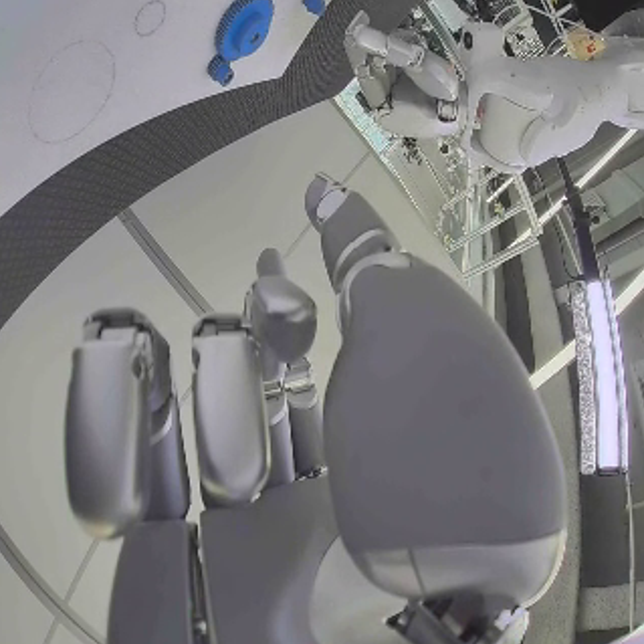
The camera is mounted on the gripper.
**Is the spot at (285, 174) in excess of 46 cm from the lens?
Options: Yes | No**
Yes

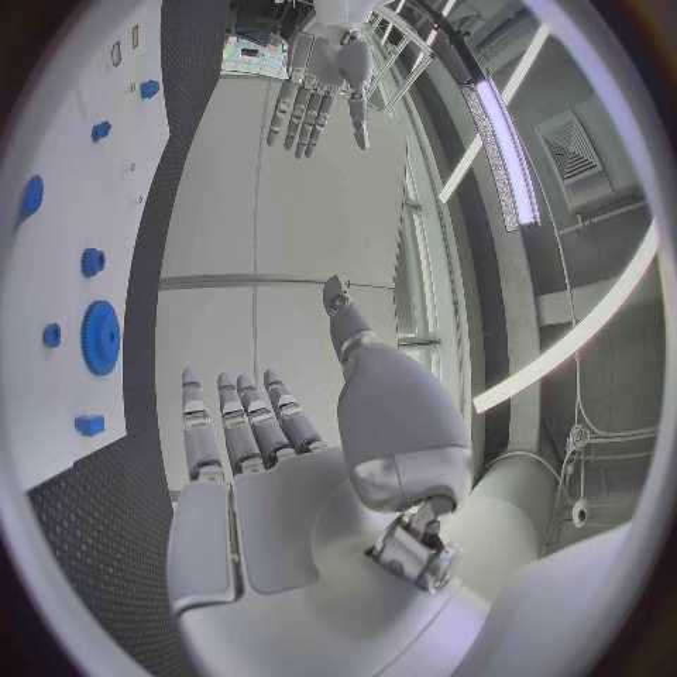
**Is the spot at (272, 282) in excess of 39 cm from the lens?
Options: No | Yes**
Yes

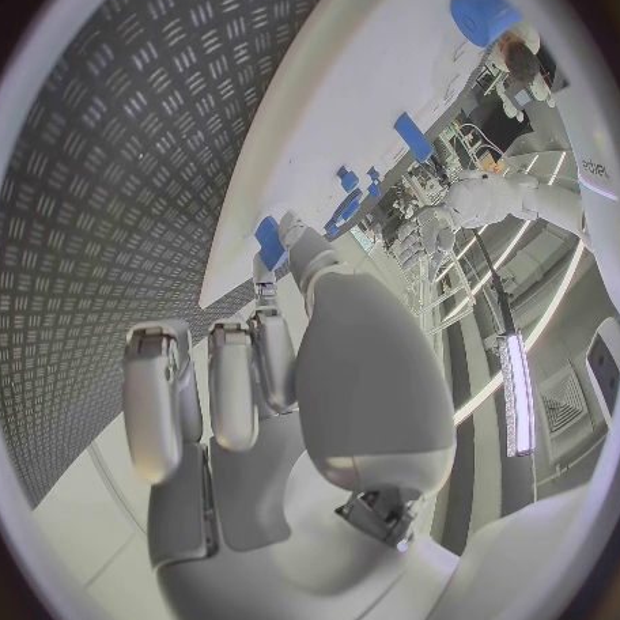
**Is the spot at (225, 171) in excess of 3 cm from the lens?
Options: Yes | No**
Yes

